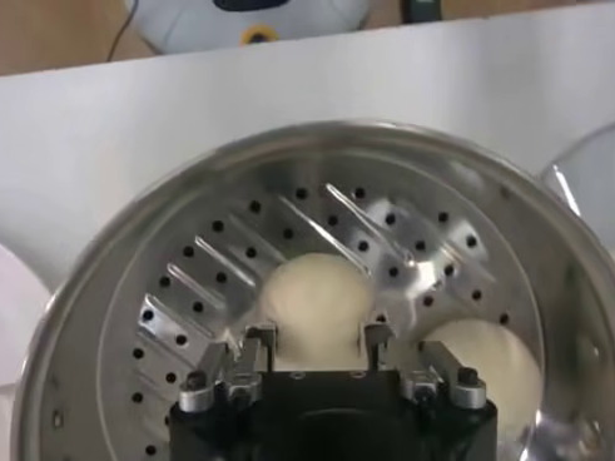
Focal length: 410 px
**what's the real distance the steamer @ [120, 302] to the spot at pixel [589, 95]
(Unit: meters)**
around 0.459 m

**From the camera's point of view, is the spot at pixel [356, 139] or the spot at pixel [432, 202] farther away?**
the spot at pixel [432, 202]

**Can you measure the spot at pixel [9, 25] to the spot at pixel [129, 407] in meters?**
around 1.306 m

